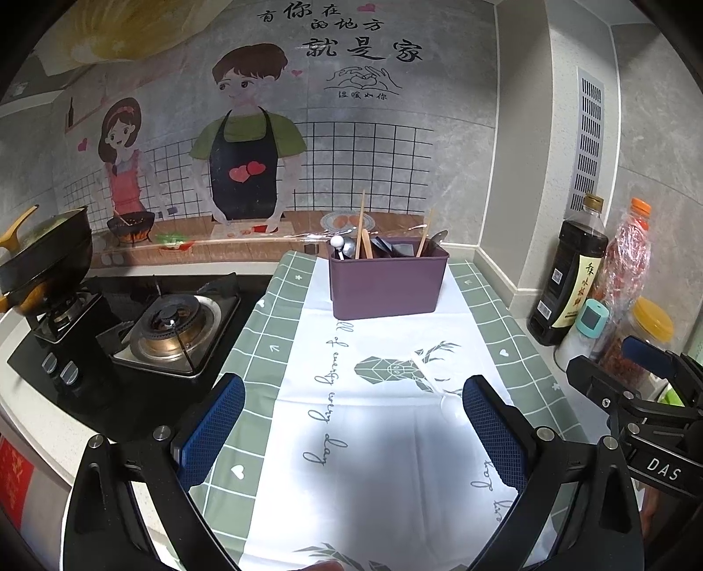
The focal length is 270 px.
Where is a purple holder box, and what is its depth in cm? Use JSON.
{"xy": [379, 286], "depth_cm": 40.7}
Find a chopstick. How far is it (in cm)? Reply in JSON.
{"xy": [428, 217], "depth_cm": 56.1}
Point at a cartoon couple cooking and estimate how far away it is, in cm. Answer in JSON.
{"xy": [242, 145], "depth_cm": 47.0}
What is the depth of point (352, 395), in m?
0.311
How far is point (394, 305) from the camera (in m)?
0.432
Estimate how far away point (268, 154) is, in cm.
48.6
